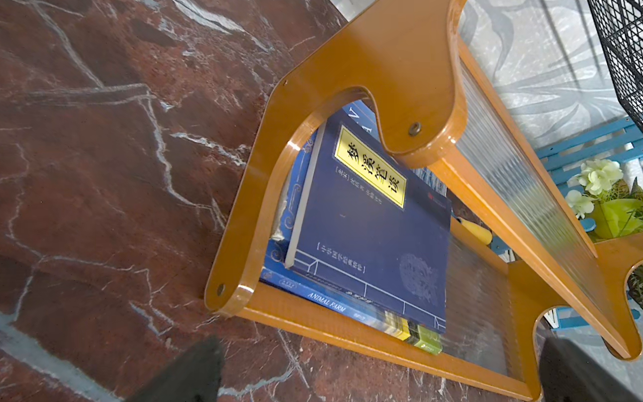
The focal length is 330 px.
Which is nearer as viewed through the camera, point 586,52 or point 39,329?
point 39,329

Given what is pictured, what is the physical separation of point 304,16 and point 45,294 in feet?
1.076

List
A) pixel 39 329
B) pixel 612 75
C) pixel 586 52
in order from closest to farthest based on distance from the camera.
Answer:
1. pixel 39 329
2. pixel 612 75
3. pixel 586 52

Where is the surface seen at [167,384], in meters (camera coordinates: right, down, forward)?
(-0.033, 0.038, 0.087)

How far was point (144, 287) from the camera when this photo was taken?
20.4 centimetres

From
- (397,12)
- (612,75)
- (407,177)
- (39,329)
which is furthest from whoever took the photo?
(612,75)

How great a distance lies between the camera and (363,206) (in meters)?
0.271

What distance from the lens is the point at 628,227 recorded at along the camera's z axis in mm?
469

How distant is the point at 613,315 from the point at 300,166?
47.1cm

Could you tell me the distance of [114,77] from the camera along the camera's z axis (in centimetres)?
22.3

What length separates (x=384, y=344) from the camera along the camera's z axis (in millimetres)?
280

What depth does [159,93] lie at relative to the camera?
240 mm

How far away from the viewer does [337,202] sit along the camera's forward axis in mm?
254

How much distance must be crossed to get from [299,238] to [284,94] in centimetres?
11.8

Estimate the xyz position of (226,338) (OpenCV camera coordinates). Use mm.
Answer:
(-55, 76, 225)

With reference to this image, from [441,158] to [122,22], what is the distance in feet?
0.739

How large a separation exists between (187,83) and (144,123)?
0.149ft

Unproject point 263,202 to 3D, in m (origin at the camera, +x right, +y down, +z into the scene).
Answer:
(-0.034, 0.000, 0.220)

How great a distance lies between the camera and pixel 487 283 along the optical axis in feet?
1.582

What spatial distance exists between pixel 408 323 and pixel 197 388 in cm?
23.9

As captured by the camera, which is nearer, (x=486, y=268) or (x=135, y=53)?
(x=135, y=53)

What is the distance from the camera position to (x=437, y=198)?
0.351 meters
